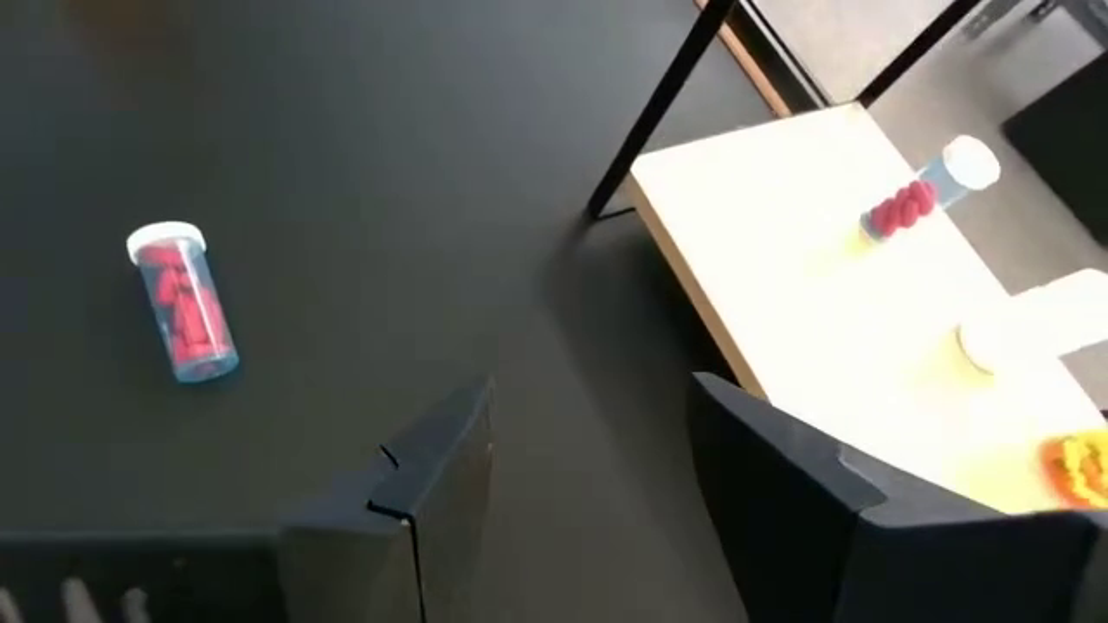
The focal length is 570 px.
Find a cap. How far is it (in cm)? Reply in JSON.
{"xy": [972, 161], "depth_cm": 27.1}
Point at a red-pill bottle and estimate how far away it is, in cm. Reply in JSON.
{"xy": [167, 244], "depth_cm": 22.4}
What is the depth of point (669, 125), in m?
0.373
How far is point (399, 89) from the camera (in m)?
0.320
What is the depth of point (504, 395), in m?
0.263
